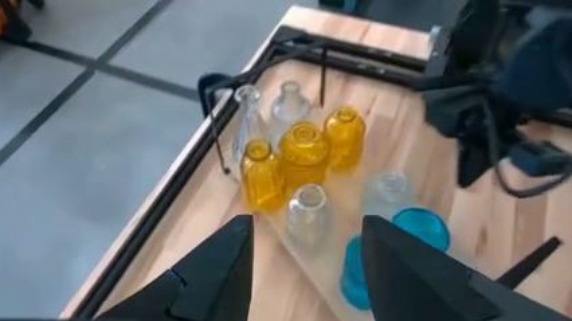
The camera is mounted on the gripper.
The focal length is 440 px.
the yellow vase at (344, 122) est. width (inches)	2.1
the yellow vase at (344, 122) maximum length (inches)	3.9
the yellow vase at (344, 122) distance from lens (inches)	23.9
